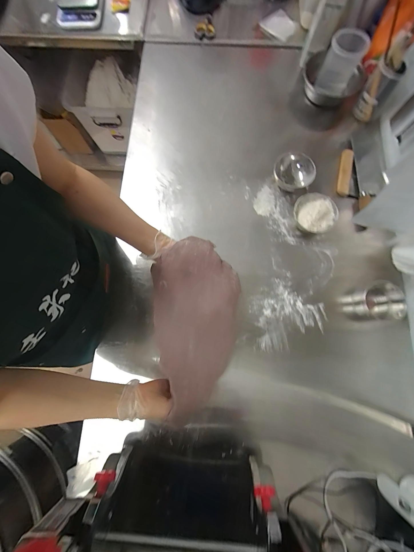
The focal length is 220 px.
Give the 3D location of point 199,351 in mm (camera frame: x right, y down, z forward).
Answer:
(-16, 173, 495)

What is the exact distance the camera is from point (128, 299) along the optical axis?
56.4 centimetres

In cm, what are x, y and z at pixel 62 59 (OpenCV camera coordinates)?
(-73.8, -110.4, 110.1)

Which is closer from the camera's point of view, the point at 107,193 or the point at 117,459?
the point at 107,193

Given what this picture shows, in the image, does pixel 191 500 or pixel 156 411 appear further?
pixel 191 500

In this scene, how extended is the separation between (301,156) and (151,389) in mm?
697

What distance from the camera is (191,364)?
0.489 m

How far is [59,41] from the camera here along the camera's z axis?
35.83 inches

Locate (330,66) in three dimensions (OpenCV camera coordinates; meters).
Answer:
(0.369, -0.627, 0.647)

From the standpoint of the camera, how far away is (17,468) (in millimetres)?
509

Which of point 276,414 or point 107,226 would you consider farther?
point 276,414

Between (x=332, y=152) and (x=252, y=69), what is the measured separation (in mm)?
435

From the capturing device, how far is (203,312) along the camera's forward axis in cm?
47.2

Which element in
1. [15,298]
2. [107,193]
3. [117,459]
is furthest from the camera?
[117,459]

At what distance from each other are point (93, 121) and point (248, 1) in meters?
0.870

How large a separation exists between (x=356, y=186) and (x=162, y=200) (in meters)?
0.595

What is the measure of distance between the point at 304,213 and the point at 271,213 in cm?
9.0

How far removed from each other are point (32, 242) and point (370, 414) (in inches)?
33.58

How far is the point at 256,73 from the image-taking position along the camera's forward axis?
808 mm

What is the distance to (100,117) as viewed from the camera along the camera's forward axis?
112.5cm

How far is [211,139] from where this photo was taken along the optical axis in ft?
2.227

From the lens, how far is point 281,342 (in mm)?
546

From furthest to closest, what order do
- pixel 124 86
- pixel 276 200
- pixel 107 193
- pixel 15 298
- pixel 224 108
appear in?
1. pixel 124 86
2. pixel 224 108
3. pixel 276 200
4. pixel 107 193
5. pixel 15 298
